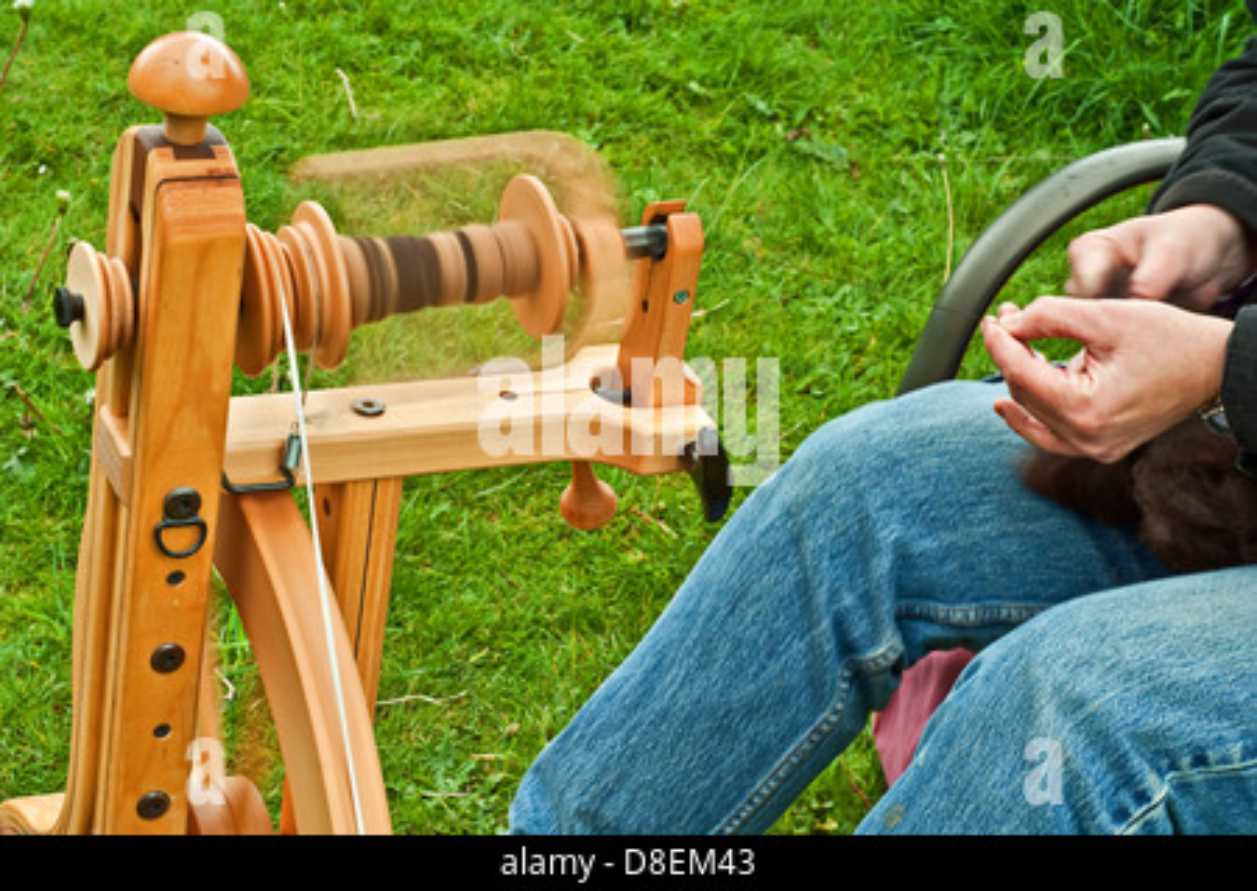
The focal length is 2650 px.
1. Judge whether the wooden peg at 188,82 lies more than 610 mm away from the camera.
yes
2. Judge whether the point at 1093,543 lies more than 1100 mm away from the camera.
yes
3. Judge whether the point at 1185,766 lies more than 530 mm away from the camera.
yes
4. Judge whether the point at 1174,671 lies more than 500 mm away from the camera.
yes
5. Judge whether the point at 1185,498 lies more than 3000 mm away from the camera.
no
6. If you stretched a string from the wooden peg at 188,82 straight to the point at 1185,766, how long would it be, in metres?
0.531 m
